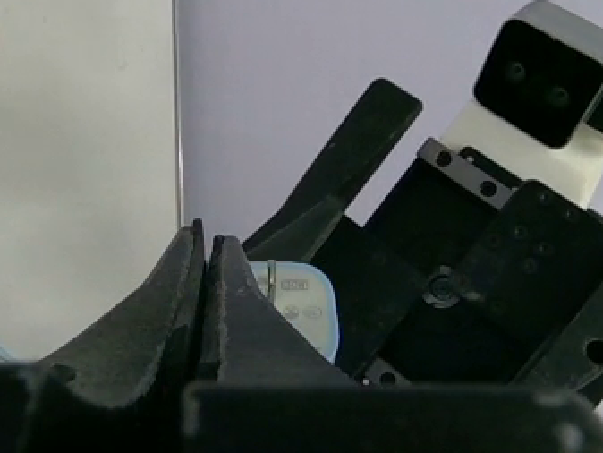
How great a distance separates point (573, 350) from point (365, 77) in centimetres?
63.5

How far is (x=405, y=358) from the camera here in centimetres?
26.4

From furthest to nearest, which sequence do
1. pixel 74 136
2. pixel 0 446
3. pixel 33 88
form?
1. pixel 74 136
2. pixel 33 88
3. pixel 0 446

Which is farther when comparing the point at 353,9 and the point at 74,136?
the point at 353,9

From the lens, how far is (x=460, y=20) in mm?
791

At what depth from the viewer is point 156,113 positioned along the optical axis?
747mm

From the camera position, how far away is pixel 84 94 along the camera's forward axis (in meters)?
0.605

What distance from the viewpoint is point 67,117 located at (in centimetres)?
57.6

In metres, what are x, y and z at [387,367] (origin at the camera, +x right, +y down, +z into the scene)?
(0.030, 0.050, 0.262)

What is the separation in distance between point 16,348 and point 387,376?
344 millimetres

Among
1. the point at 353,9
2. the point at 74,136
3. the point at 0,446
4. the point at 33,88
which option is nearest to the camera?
the point at 0,446

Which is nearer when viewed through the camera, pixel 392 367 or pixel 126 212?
pixel 392 367

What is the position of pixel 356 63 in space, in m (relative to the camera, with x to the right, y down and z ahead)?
(0.065, -0.193, 0.821)

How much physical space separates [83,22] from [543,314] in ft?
1.631

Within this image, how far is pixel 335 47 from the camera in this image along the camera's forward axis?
827 millimetres

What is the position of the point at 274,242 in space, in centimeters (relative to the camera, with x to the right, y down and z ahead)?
(-0.8, 0.5, 21.4)

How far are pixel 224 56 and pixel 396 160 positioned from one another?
0.822 ft

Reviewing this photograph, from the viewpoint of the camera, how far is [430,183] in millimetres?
278

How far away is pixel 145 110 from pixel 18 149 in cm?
22.8

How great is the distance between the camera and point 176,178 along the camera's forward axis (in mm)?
798

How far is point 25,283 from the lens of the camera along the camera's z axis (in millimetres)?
520

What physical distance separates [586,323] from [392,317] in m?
0.064

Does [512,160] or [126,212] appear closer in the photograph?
[512,160]
